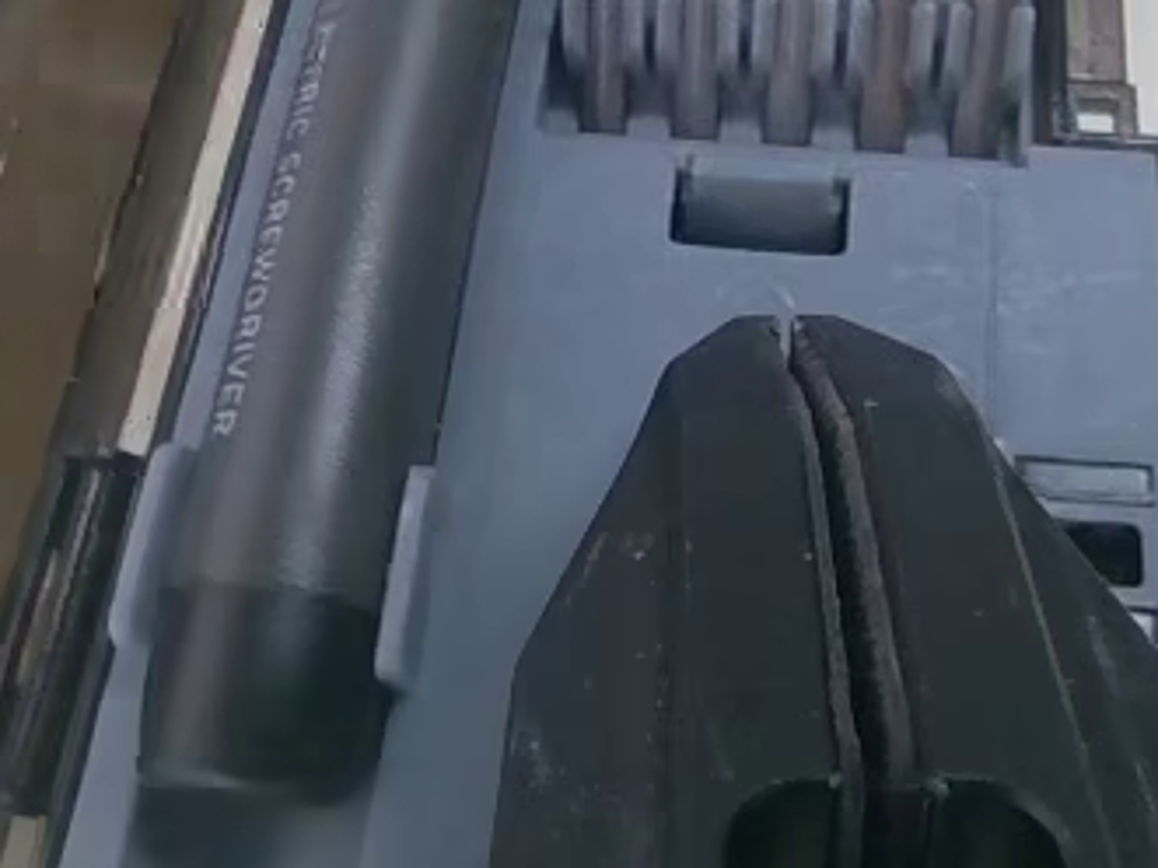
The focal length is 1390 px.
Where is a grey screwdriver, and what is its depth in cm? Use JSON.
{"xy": [348, 313], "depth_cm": 10.2}
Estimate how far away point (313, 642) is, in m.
0.093
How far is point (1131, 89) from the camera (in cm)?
11.9
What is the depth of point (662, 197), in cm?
11.3
